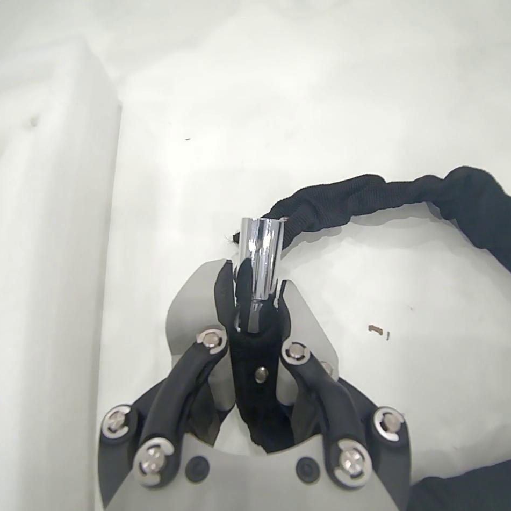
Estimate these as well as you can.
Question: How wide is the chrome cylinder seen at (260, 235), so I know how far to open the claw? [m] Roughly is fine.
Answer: ~0.02 m

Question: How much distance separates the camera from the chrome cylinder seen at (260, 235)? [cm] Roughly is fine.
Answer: ~11 cm

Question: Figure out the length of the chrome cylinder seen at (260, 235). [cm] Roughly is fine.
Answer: ~5 cm

